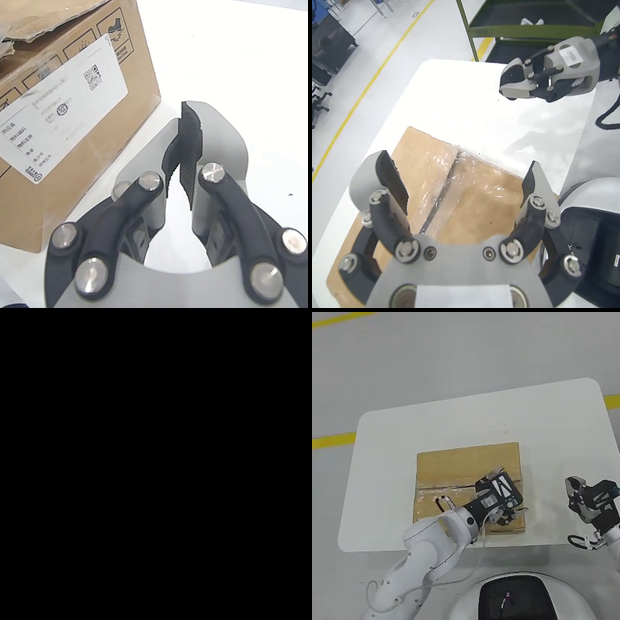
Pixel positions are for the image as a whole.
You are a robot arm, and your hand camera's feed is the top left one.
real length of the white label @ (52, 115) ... 12.7 centimeters
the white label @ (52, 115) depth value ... 19.3 centimeters
